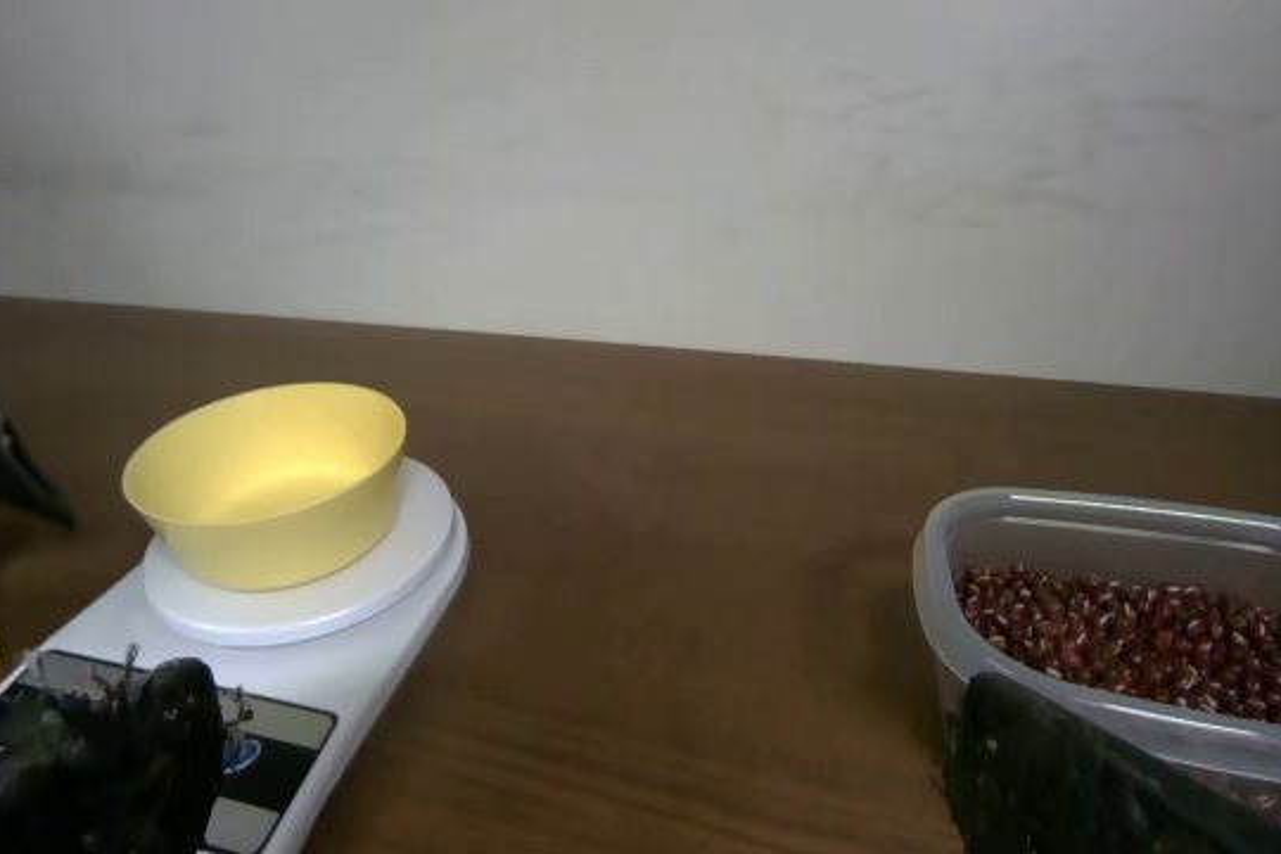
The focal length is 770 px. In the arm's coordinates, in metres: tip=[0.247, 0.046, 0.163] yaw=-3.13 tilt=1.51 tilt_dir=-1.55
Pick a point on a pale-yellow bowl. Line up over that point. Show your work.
Pale-yellow bowl: at (259, 482)
Going straight down, the gripper lands: below the picture
Error right in the picture ≈ -0.176 m
Error up in the picture ≈ 0.260 m
Picture right, in the arm's axes = (cos(yaw), sin(yaw)) = (cos(-3.13), sin(-3.13)) = (-1.000, -0.012)
Picture up, in the arm's axes = (-sin(yaw), cos(yaw)) = (0.012, -1.000)
Move = error right × picture right + error up × picture up = -0.176 × (-1.000, -0.012) + 0.260 × (0.012, -1.000) = (0.179, -0.258) m
New position = tip + move = (0.247, 0.046) + (0.179, -0.258) = (0.426, -0.212) m
Distance to move = √(0.179² + (-0.258)²) = 0.314 m
Lined up to begin with (within 0.02 m)? 0.314 ≥ 0.02, so no
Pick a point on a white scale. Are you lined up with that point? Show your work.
White scale: at (319, 641)
Going straight down, the gripper lands: below the picture
Error right in the picture ≈ -0.121 m
Error up in the picture ≈ 0.170 m
Picture right, in the arm's axes = (cos(yaw), sin(yaw)) = (cos(-3.13), sin(-3.13)) = (-1.000, -0.012)
Picture up, in the arm's axes = (-sin(yaw), cos(yaw)) = (0.012, -1.000)
Move = error right × picture right + error up × picture up = -0.121 × (-1.000, -0.012) + 0.170 × (0.012, -1.000) = (0.123, -0.169) m
New position = tip + move = (0.247, 0.046) + (0.123, -0.169) = (0.370, -0.123) m
Distance to move = √(0.123² + (-0.169)²) = 0.209 m
Lined up (within 0.02 m)? 0.209 ≥ 0.02, so no
